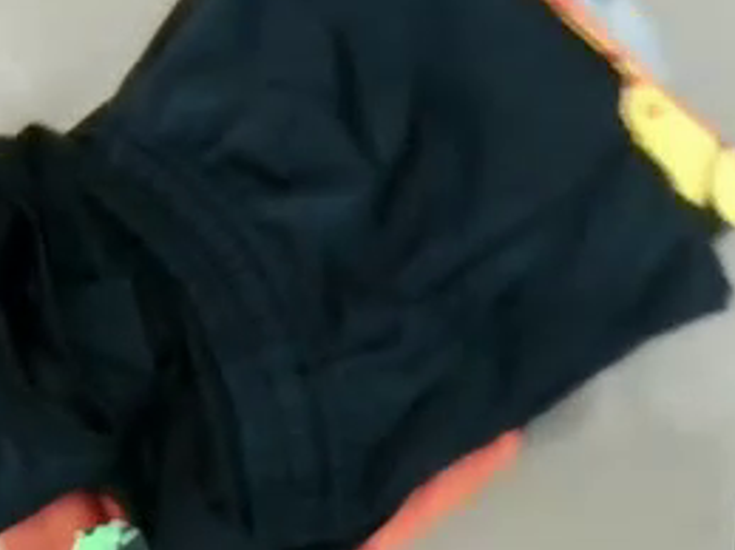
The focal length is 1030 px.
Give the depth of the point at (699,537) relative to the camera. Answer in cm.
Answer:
38.3 cm
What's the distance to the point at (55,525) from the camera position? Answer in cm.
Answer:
36.0 cm
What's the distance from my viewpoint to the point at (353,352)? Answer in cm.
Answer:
32.5 cm
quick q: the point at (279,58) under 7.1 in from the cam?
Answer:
No
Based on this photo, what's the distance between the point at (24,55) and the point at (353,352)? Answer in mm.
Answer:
241 mm
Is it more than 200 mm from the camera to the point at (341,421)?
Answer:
Yes
